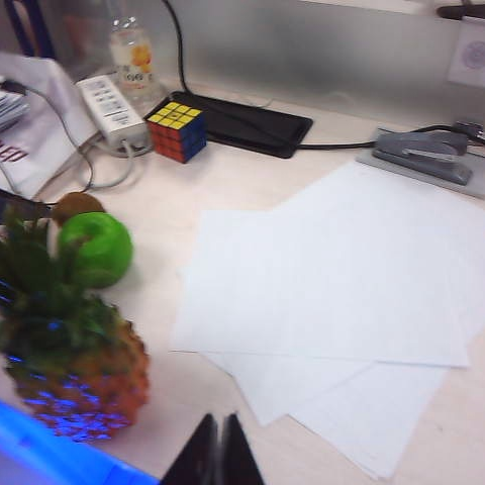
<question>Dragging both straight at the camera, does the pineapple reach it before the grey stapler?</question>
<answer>yes</answer>
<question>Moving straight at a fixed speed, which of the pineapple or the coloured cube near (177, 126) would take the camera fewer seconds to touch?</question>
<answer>the pineapple</answer>
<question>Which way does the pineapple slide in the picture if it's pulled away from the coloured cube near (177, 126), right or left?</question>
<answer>left</answer>
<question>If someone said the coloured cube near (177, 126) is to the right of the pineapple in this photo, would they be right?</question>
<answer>yes</answer>
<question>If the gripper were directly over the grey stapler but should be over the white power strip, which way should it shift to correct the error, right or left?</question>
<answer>left</answer>
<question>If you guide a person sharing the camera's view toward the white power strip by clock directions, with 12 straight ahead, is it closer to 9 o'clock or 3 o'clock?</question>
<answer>9 o'clock</answer>
